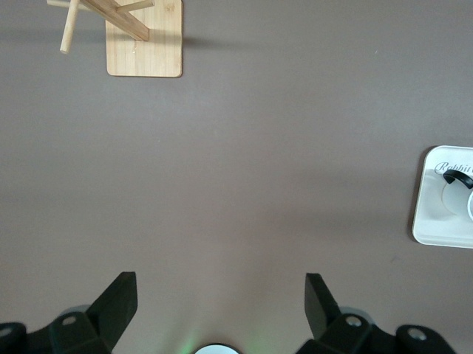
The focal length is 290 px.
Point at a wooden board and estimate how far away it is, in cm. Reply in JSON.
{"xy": [145, 44], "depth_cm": 60.1}
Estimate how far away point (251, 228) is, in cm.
66.1
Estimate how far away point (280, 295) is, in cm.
68.5
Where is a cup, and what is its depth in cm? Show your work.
Position in the image: (457, 194)
Endpoints: (457, 170), (457, 214)
Apparent size = 214 − 170 = 44 px
Real size ≈ 9.0 cm
Distance = focal length × real size ÷ apparent size = 290 × 9.0 ÷ 44 = 59.3 cm
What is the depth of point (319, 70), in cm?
59.6
